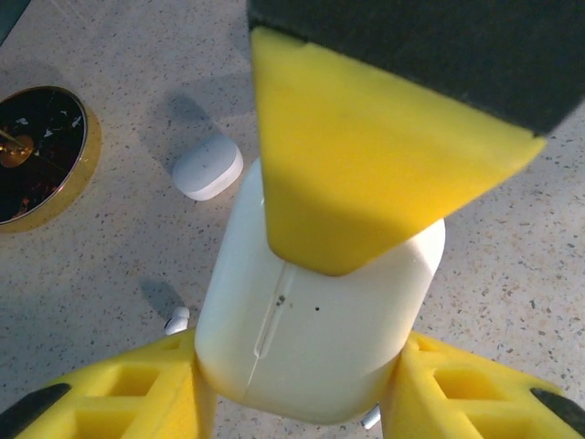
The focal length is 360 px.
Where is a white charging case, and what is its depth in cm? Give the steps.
Position in the image: (297, 343)
Endpoints: (213, 271), (407, 334)
Apparent size = sqrt((407 - 213)^2 + (334 - 271)^2) = 204 px
Real size: about 4.0 cm
Depth = focal length * real size / apparent size = 360 * 4.0 / 204 = 7.1 cm
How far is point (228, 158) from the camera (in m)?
0.284
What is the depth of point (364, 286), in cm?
6.6
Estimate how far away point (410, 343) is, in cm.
7.6
